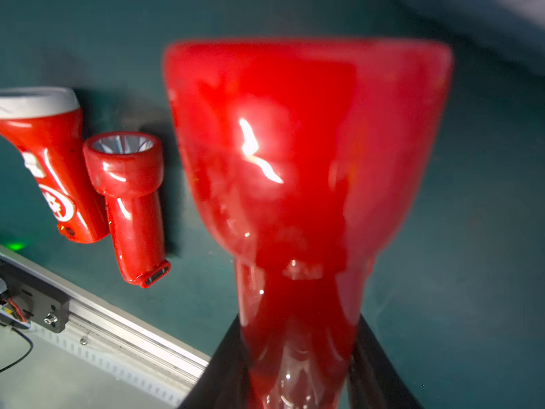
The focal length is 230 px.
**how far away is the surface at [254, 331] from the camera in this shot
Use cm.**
6.8

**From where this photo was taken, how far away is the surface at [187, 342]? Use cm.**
29.2

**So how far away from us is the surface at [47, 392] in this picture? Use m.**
0.440

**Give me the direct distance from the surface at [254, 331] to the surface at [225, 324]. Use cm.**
21.9

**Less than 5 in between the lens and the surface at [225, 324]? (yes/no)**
no

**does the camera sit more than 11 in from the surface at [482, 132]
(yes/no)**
no

